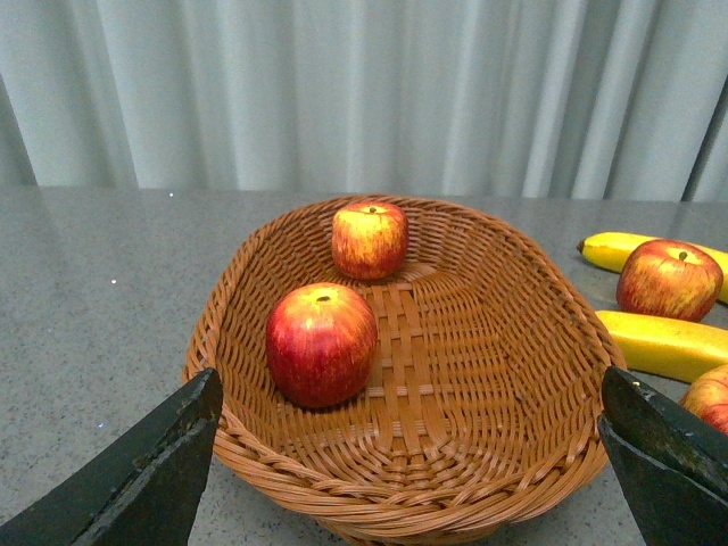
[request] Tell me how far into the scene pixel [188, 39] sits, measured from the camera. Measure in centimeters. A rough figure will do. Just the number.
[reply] 62
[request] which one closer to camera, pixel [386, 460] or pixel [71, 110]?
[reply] pixel [386, 460]
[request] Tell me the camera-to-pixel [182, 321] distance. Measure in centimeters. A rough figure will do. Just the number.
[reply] 38
